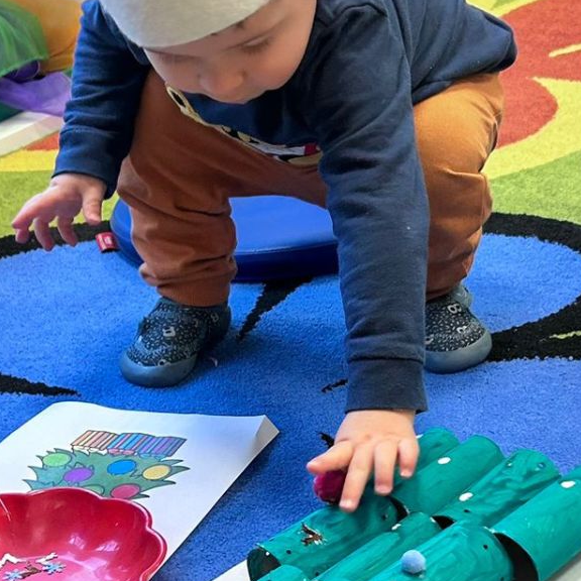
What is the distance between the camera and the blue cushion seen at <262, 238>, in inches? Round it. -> 77 in or so.
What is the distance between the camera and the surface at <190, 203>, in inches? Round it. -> 69 in or so.
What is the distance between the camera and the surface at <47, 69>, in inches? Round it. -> 105 in or so.
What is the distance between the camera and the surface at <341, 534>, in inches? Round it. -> 55 in or so.
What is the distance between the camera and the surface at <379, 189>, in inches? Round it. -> 59 in or so.
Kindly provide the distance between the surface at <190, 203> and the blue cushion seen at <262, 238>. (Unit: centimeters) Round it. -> Just about 19 cm.
